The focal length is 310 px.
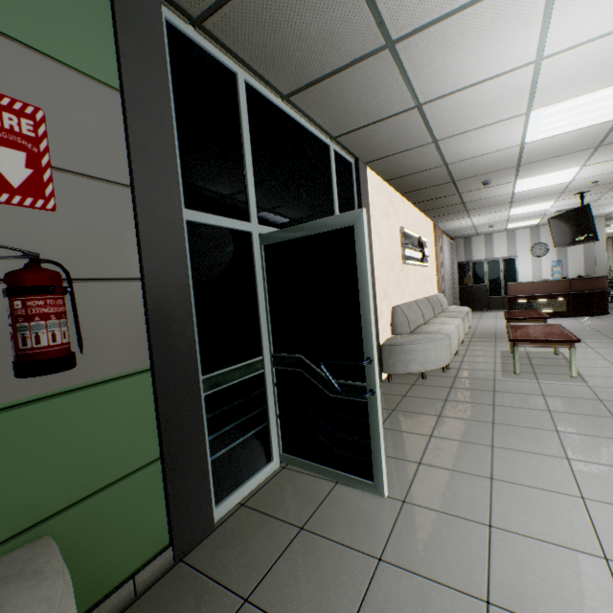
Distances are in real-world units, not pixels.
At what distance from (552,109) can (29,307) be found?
198 inches

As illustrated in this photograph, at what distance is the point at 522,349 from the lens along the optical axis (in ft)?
19.6

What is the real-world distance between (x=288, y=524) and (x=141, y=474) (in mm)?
967

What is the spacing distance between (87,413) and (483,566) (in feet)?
6.86

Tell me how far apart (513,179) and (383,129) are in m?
3.89

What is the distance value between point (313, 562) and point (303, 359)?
1236 millimetres

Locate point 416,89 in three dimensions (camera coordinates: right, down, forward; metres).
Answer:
(1.04, -2.06, 2.91)

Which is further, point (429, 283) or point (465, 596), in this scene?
point (429, 283)

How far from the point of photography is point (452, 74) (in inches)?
108

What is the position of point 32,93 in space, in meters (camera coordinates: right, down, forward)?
(-1.18, -0.91, 1.32)

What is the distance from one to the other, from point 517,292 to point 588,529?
9.95 m

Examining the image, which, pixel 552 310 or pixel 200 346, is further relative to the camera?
pixel 552 310

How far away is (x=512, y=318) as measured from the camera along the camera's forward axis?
668cm

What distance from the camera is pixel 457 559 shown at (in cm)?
160

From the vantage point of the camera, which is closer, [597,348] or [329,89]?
[329,89]

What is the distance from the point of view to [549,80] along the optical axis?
296cm

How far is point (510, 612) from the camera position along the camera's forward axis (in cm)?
133

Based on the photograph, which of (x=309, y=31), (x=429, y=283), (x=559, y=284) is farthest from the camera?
(x=559, y=284)

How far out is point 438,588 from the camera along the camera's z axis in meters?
1.46

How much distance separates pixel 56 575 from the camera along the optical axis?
103 cm

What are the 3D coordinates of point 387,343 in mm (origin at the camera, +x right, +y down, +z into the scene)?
(1222, 557, 4629)

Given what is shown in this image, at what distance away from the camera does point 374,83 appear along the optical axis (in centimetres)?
278

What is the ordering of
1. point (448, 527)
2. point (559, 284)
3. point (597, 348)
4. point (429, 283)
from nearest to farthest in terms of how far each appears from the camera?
point (448, 527) < point (597, 348) < point (429, 283) < point (559, 284)
